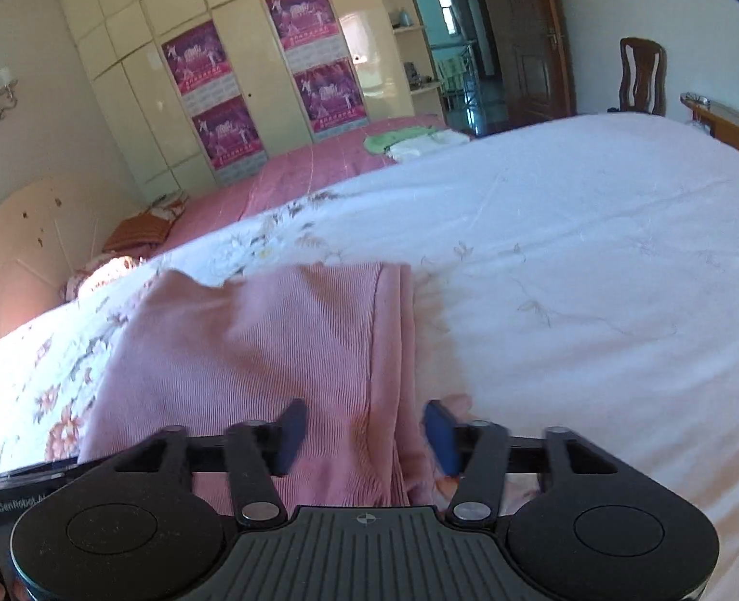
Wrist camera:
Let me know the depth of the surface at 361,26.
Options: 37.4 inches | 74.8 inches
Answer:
74.8 inches
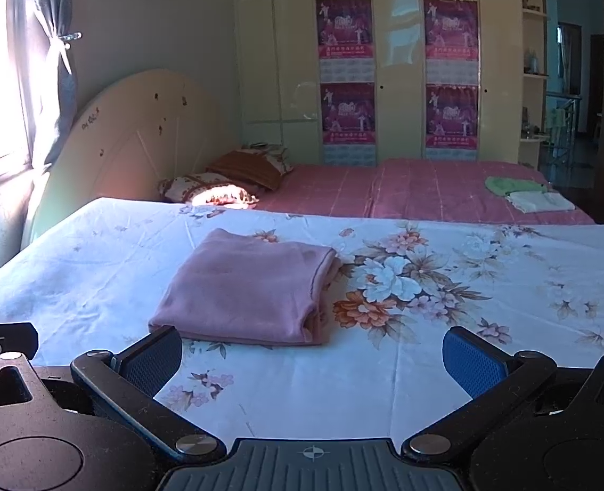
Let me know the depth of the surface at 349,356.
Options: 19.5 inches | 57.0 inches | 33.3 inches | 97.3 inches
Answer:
19.5 inches
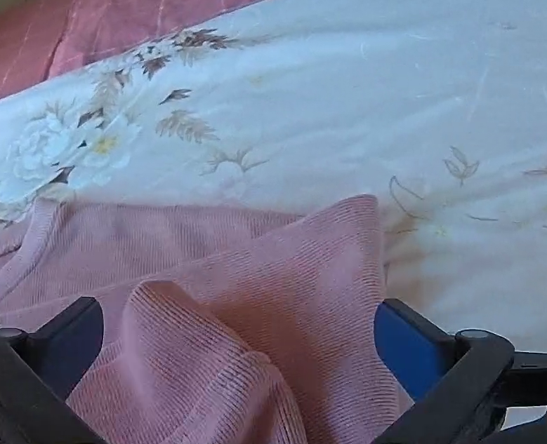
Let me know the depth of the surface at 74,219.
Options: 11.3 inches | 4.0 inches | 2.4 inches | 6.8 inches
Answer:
11.3 inches
